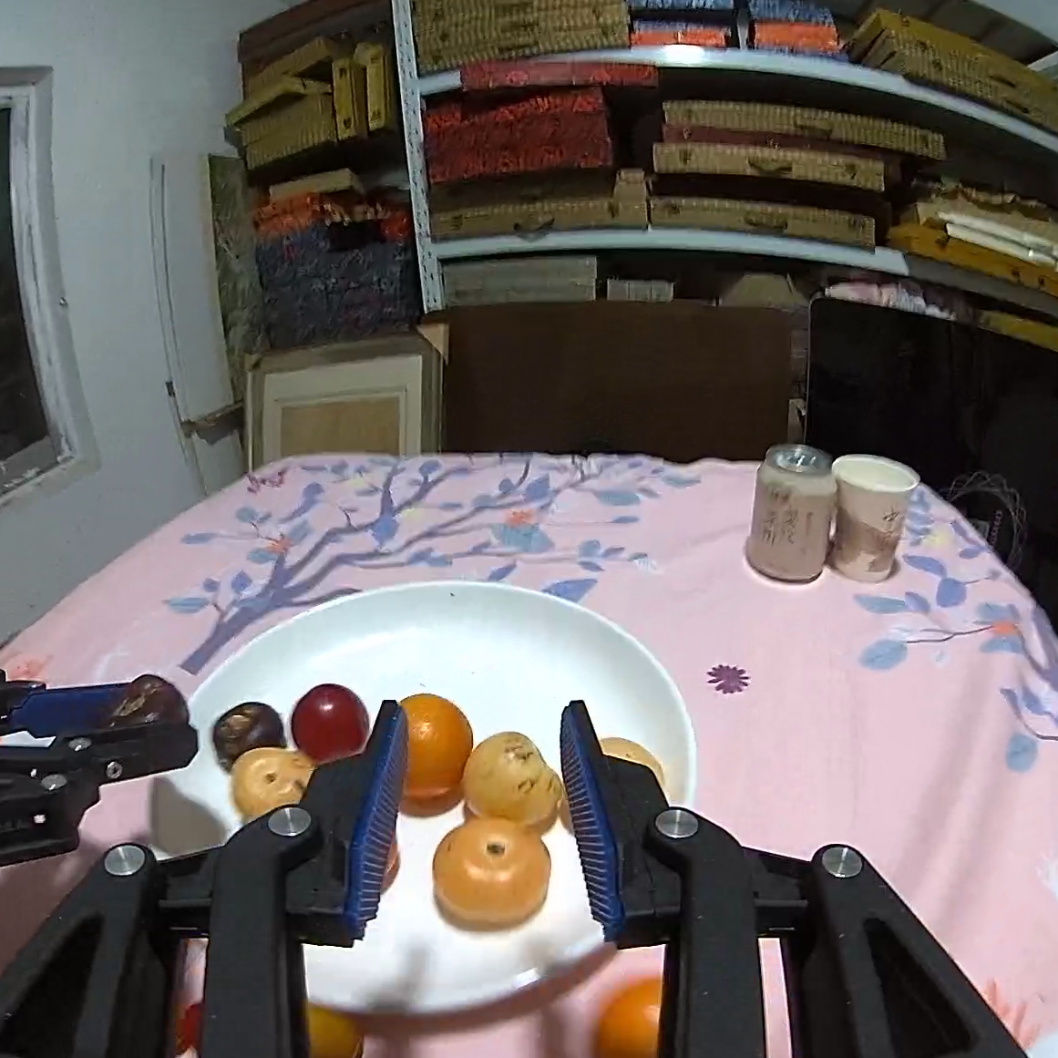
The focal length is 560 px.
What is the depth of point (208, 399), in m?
1.463
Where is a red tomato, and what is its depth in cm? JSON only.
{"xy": [327, 721], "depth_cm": 25.1}
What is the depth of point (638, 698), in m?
0.269
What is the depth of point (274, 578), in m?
0.453
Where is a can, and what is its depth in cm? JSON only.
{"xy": [788, 544], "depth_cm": 37.0}
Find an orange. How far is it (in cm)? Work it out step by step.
Pixel: (438, 734)
Edge pixels: (436, 696), (439, 798)
Size in pixels = sqrt((439 - 436)^2 + (798 - 696)^2) = 102 px
True size: about 4.5 cm
Distance from the camera = focal length * true size / size in pixels = 560 * 4.5 / 102 = 24.7 cm
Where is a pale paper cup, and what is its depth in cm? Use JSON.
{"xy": [874, 487], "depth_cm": 33.3}
